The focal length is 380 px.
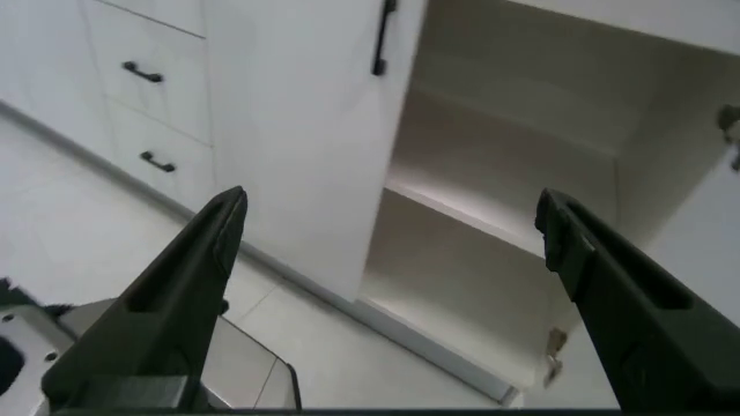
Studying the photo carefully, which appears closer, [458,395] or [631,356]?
[631,356]

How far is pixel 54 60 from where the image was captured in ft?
3.179

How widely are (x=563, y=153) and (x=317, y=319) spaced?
64.5 cm

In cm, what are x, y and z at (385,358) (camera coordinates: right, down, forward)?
(3.9, 31.7, 81.3)

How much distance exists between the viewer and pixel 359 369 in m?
0.789

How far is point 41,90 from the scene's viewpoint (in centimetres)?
109.0

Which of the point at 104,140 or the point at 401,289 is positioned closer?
the point at 401,289

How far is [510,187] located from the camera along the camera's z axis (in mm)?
657

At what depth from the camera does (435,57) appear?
898 millimetres

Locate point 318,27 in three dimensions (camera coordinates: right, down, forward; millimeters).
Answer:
(-69, -262, 537)

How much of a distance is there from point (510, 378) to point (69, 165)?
134.2 centimetres

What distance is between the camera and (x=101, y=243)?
3.134 feet

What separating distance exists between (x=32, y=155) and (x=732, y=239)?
1.622 metres

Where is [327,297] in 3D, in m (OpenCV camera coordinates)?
(-0.093, 0.205, 0.896)

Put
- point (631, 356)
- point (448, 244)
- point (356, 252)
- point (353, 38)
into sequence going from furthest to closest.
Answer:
1. point (448, 244)
2. point (356, 252)
3. point (353, 38)
4. point (631, 356)

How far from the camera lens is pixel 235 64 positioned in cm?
65.2

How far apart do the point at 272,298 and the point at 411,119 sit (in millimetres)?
517

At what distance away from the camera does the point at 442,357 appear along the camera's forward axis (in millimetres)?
797

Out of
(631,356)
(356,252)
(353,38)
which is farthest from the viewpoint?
(356,252)

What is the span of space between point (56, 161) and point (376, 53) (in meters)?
1.183

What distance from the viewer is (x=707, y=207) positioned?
389mm

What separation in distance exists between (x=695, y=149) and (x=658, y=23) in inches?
7.37

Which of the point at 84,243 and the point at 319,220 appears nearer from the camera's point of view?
the point at 319,220
